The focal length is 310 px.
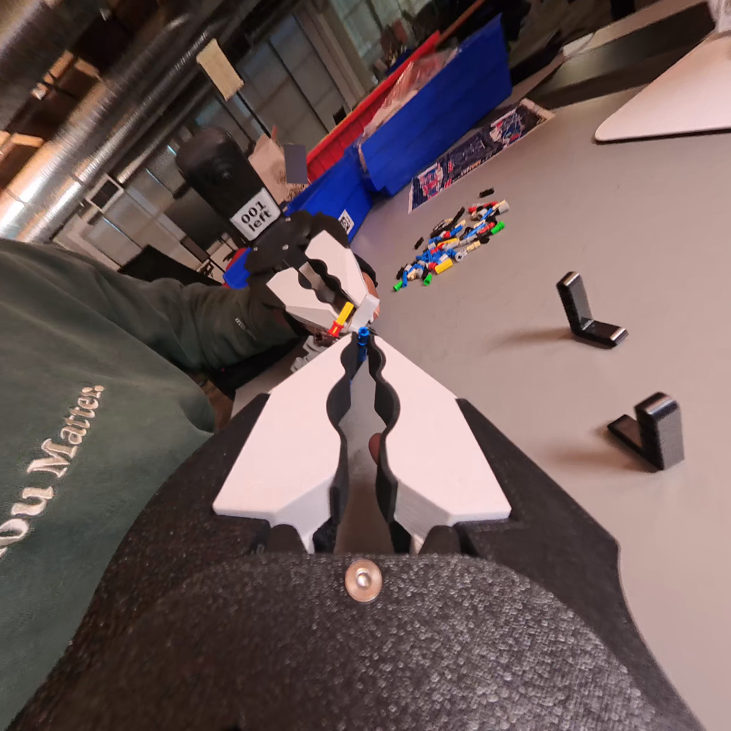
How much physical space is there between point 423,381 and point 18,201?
619.5 cm

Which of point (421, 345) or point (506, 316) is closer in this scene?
point (506, 316)

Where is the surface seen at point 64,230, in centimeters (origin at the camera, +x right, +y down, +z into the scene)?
(-480.6, -215.9, 489.2)

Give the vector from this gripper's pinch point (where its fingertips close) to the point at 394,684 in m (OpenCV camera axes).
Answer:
(0.004, 0.056, -0.113)

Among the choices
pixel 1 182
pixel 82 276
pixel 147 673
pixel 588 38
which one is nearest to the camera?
pixel 147 673

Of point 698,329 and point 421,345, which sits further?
point 421,345

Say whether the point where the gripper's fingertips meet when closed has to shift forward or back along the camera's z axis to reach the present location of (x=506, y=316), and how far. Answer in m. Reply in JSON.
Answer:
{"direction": "forward", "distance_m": 0.057}

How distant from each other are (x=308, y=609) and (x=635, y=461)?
135 millimetres

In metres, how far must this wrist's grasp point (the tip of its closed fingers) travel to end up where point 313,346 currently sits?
0.044

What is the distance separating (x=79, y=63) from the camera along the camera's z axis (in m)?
3.447

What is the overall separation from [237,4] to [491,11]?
3.720m

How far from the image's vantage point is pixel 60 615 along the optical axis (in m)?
0.152

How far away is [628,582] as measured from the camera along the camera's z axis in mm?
101

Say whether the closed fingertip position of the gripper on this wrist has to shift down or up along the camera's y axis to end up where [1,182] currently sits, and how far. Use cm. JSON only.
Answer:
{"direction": "up", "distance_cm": 227.8}

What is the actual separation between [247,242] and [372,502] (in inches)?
9.61

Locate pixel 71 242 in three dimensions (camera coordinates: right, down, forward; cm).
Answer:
(-477.9, -199.8, 499.0)

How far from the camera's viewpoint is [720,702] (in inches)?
3.08

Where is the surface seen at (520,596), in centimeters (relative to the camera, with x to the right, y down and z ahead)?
(2.4, 3.6, 4.8)

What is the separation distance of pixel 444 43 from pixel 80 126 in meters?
4.323

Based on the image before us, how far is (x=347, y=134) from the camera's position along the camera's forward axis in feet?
2.413

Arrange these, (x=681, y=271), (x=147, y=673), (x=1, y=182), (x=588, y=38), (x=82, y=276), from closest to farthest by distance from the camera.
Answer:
(x=147, y=673) < (x=681, y=271) < (x=82, y=276) < (x=588, y=38) < (x=1, y=182)

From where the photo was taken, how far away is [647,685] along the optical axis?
42 millimetres

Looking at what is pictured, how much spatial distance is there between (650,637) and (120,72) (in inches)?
231.50

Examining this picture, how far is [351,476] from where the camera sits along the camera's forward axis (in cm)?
20.3

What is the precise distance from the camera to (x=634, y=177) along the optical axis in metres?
0.219

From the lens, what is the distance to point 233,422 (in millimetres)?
85

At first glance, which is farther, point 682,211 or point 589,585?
point 682,211
